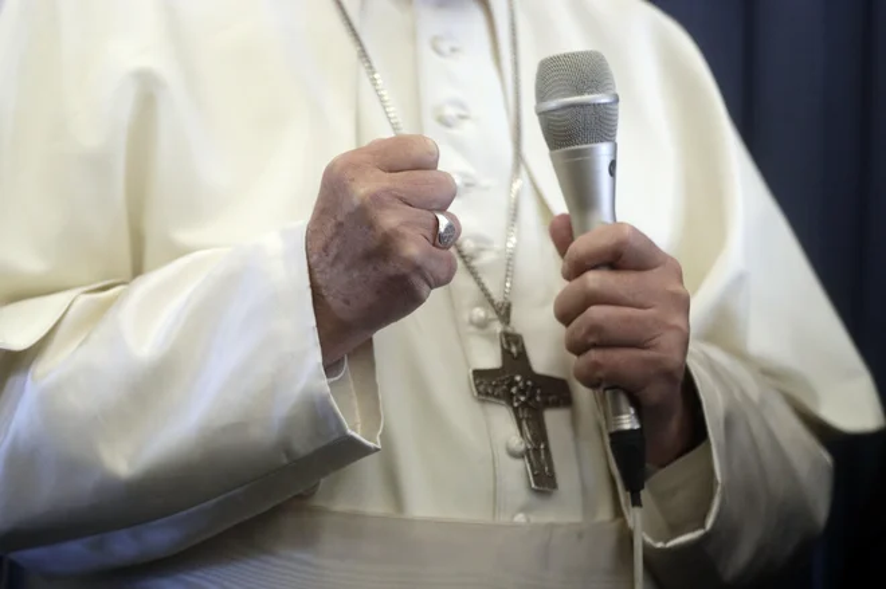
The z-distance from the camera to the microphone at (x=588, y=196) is 85.3 cm.
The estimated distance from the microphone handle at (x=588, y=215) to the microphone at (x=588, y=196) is 1.0 cm.
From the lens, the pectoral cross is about 91.3 cm away.
